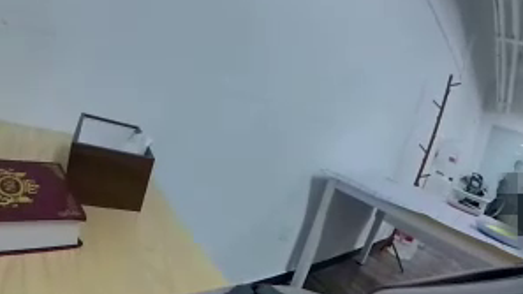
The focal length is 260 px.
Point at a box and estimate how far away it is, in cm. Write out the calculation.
Position in the image: (110, 164)
Edges: (70, 155), (151, 174)
Span in pixels = sqrt((151 - 70)^2 + (174 - 155)^2) = 83 px
Real span: about 12.2 cm
Distance from the camera = focal length * real span / span in pixels = 260 * 12.2 / 83 = 38.2 cm
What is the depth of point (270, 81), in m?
0.952
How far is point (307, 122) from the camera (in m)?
1.142
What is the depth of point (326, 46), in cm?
107.1
